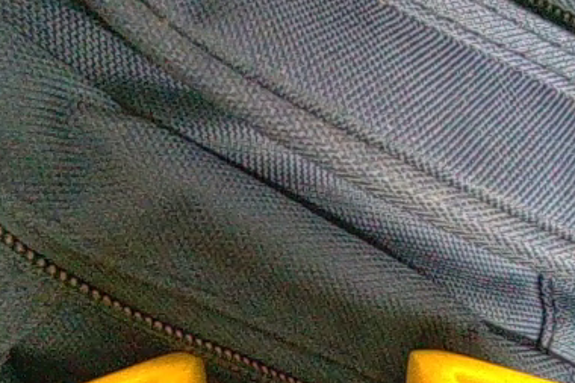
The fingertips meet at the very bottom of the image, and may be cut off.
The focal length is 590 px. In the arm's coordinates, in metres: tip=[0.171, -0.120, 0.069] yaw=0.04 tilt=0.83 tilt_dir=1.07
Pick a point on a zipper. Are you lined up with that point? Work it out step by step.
Zipper: at (40, 259)
Going straight down, the gripper lands at: (314, 377)
Error right in the picture ≈ -0.040 m
Error up in the picture ≈ 0.018 m
Picture right, in the arm's axes = (cos(yaw), sin(yaw)) = (cos(0.04), sin(0.04)) = (0.999, 0.040)
Picture up, in the arm's axes = (-sin(yaw), cos(yaw)) = (-0.040, 0.999)
Move = error right × picture right + error up × picture up = -0.040 × (0.999, 0.040) + 0.018 × (-0.040, 0.999) = (-0.041, 0.016) m
Target = tip + move = (0.171, -0.120) + (-0.041, 0.016) = (0.130, -0.104) m
Distance to move = √((-0.041)² + 0.016²) = 0.044 m
Lined up (within 0.02 m)? 0.044 ≥ 0.02, so no
